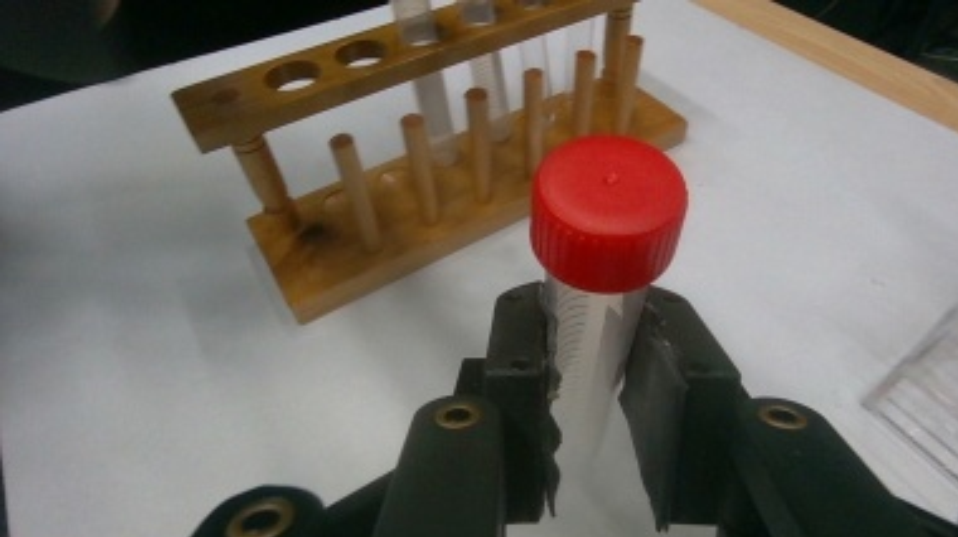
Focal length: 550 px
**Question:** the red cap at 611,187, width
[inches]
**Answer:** 0.6in

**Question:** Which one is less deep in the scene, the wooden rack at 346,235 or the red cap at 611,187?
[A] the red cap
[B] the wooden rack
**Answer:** [A]

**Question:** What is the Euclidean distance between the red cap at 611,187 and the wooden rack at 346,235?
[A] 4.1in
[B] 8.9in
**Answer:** [B]

